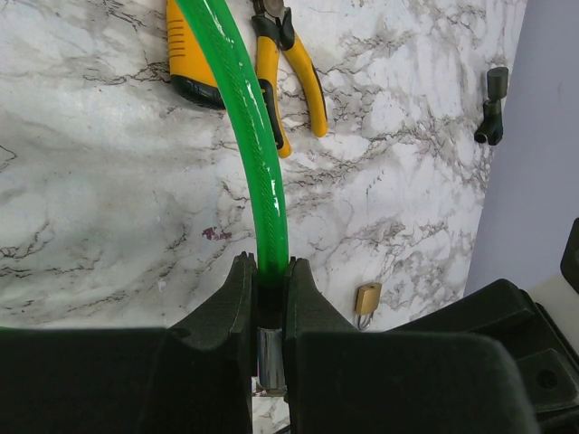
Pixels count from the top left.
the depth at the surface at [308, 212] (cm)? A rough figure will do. Maybe 32 centimetres.
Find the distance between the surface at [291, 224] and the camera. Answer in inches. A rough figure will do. It's roughly 12 inches from the lens.
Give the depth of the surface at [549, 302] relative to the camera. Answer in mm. Somewhere near 179 millimetres.
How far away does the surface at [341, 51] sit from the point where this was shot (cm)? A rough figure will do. Roughly 31 centimetres from the viewpoint.
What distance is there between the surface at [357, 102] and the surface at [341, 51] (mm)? That's roughly 50 millimetres.
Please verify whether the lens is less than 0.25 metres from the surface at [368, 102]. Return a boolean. False
